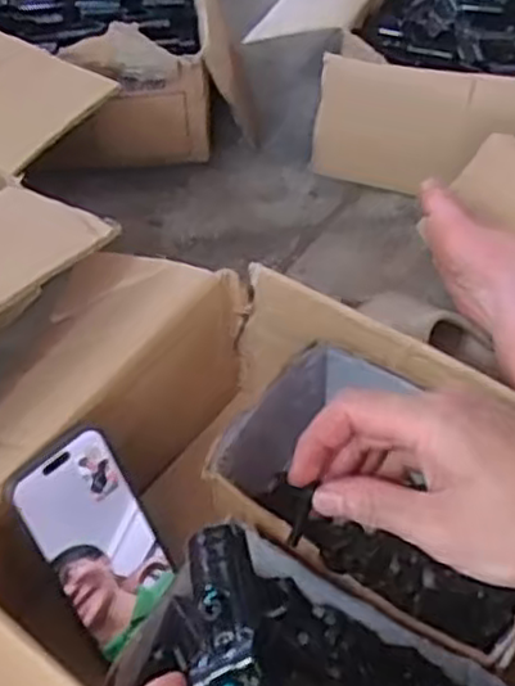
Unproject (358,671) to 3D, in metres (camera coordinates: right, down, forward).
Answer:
(0.054, 0.175, 0.478)

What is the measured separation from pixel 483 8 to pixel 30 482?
30.91 inches

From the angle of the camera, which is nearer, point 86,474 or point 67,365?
point 86,474

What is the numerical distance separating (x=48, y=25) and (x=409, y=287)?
531 millimetres

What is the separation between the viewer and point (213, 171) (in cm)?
98.2

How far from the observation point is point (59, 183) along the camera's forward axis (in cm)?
92.5

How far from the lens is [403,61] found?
0.883 m

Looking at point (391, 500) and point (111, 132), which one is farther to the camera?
point (111, 132)

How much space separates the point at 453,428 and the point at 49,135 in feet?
1.633

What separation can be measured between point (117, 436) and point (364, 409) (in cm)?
25.1

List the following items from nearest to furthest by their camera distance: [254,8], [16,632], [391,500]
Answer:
[391,500] < [16,632] < [254,8]

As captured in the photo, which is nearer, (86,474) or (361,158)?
(86,474)

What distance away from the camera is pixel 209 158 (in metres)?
0.981

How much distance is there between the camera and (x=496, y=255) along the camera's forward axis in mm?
673

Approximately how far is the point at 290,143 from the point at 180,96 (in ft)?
0.552

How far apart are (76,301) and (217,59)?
14.08 inches

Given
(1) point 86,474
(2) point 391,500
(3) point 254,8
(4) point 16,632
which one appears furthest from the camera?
(3) point 254,8

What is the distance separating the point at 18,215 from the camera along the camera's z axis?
2.173ft

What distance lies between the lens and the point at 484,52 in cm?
90.6

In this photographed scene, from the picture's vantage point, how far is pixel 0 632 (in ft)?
1.468

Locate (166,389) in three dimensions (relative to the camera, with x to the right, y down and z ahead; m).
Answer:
(-0.066, 0.033, 0.616)

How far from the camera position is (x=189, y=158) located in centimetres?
97.1

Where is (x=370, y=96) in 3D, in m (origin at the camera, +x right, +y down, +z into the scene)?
(0.117, -0.256, 0.870)
